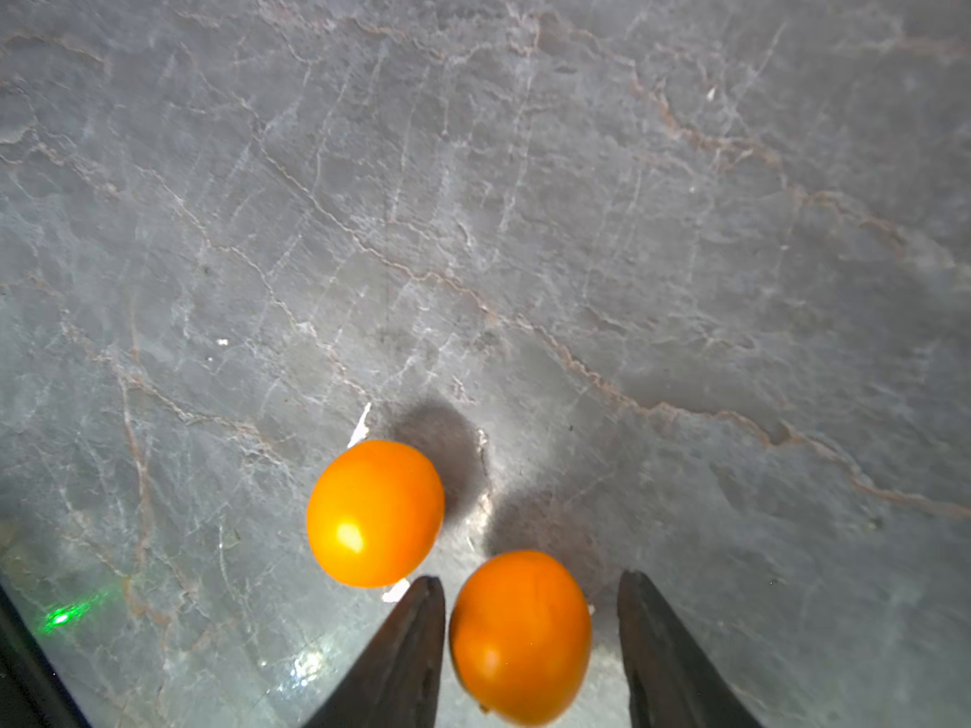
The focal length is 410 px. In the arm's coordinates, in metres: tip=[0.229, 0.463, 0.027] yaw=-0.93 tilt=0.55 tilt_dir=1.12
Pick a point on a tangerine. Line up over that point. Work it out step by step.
Tangerine: at (519, 637)
Where the gripper would land: (532, 595)
Gap right in the image ~ 0.000 m
Gap up in the image ~ -0.001 m
Image right, in the arm's axes = (cos(yaw), sin(yaw)) = (cos(-0.93), sin(-0.93)) = (0.598, -0.802)
Image up, in the arm's axes = (-sin(yaw), cos(yaw)) = (0.802, 0.598)
Move = gap right * image right + gap up * image up = 0.000 * (0.598, -0.802) + (-0.001) * (0.802, 0.598) = (-0.001, -0.001) m
New position = tip + move = (0.229, 0.463) + (-0.001, -0.001) = (0.228, 0.462) m
Distance to move = sqrt((-0.001)**2 + (-0.001)**2) = 0.001 m
Lined up before moving (within 0.02 m)? 0.001 < 0.02, so yes
